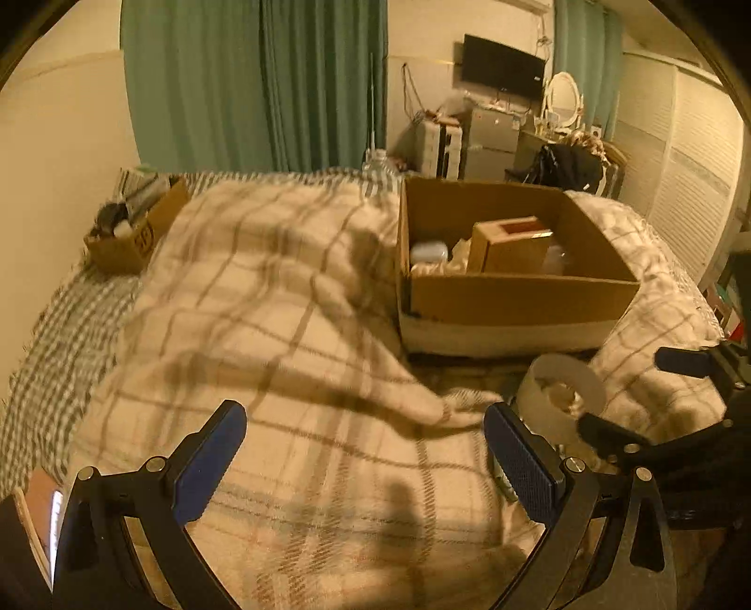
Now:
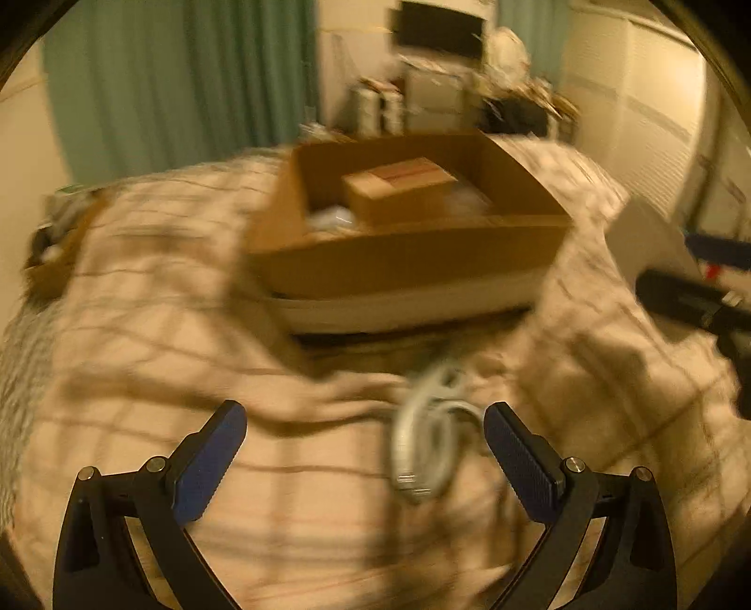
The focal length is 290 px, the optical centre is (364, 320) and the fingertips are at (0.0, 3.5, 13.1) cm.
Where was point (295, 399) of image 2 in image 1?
[437, 407]
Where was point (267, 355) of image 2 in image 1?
[403, 366]
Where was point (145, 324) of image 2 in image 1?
[269, 320]
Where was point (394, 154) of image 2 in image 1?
[491, 201]
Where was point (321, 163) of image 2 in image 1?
[427, 199]
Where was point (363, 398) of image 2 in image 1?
[477, 411]
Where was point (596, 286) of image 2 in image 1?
[645, 337]
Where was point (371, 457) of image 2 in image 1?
[483, 460]
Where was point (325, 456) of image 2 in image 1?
[454, 457]
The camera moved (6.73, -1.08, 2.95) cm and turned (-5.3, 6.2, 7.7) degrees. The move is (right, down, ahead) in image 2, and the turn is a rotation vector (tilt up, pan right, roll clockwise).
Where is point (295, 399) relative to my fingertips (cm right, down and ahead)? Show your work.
Match in image 1: (437, 407)
Lens distortion: small
With the camera's turn undone = (437, 407) rotated by (5.3, -6.2, -7.7) degrees = (412, 369)
Shift in x = 412 - 295 = 117 px
Pixels from centre = 412 - 364 = 48 px
Depth = (focal length · move right - pixels from centre · move ahead) / shift = (290 · 6.73 - 48 · 2.95) / 117 = (1951.7 - 141.6) / 117 = 1810.1 / 117 = 15.5 cm
Right of the camera ≈ -3.9 cm
Down from the camera ≈ 4.4 cm
From the fingertips = (right, down, depth) - fingertips = (-3.9, 4.4, 15.5) - (0.0, 3.5, 13.1) = (-3.9, 0.9, 2.4) cm
Would closing now pinch that exact spot? no
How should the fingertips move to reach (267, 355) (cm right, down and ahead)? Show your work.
Match in image 1: (403, 366)
Lens distortion: small
With the camera's turn undone = (403, 366) rotated by (5.3, -6.2, -7.7) degrees = (375, 335)
Shift in x = 375 - 267 = 108 px
Pixels from centre = 375 - 364 = 11 px
Depth = (focal length · move right - pixels from centre · move ahead) / shift = (290 · 6.73 - 11 · 2.95) / 108 = (1951.7 - 32.45) / 108 = 1919.25 / 108 = 17.8 cm
Right of the camera ≈ -6.2 cm
Down from the camera ≈ 2.2 cm
From the fingertips = (right, down, depth) - fingertips = (-6.2, 2.2, 17.8) - (0.0, 3.5, 13.1) = (-6.2, -1.3, 4.7) cm
Would closing now pinch that exact spot? no
